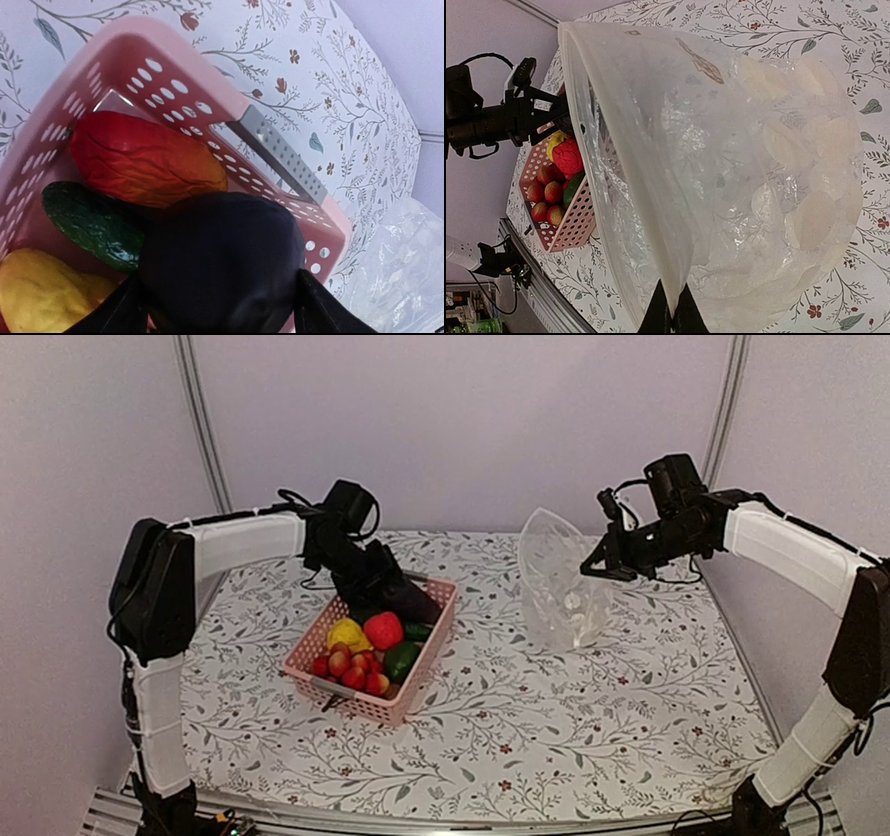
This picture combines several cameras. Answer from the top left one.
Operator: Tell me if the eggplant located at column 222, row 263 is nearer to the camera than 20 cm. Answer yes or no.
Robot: Yes.
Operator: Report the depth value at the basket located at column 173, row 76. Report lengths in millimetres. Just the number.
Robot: 93
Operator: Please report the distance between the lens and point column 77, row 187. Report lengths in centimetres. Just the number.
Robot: 11.3
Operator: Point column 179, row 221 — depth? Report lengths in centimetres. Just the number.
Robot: 8.3
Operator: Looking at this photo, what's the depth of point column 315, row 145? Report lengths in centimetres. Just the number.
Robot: 25.2
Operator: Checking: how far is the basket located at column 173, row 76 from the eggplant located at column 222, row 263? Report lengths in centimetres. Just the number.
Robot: 7.4
